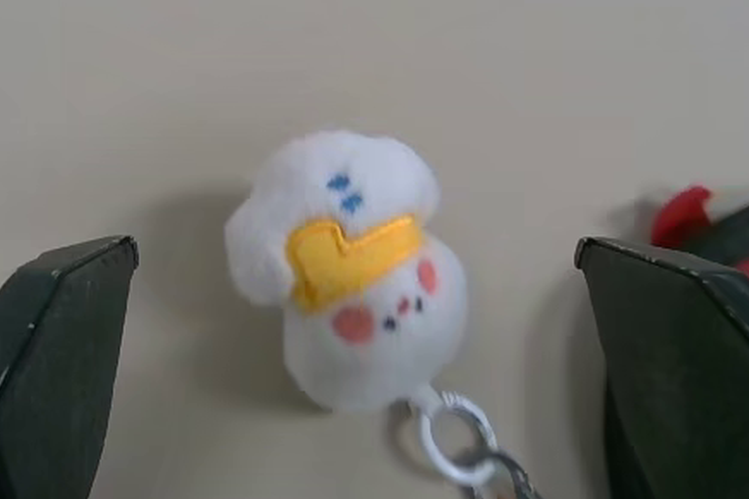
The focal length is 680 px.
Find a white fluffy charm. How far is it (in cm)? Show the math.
Position in the image: (329, 242)
Edges: (307, 138), (386, 404)
Span in pixels = √((386 - 307)² + (404 - 138)²) = 277 px
Real span ≈ 6.2 cm
Distance from the camera = focal length · real span / span in pixels = 680 · 6.2 / 277 = 15.2 cm
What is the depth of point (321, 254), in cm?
14.0
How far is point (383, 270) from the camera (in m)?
0.14
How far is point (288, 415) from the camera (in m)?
0.16
